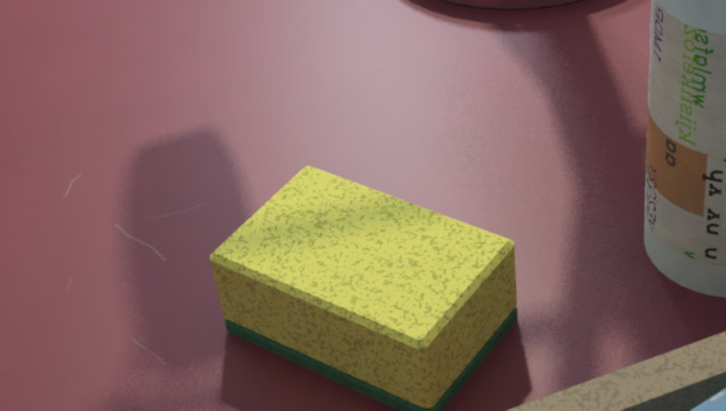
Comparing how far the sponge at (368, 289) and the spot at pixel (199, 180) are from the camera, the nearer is the sponge at (368, 289).
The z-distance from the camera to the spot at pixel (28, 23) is 0.68m.
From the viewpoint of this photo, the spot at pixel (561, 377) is 0.47m away.
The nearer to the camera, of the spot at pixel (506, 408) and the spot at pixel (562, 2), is the spot at pixel (506, 408).
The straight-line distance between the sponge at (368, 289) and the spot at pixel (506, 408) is 0.06m.
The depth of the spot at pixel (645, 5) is 0.64m.
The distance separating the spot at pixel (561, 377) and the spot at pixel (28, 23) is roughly 0.34m.
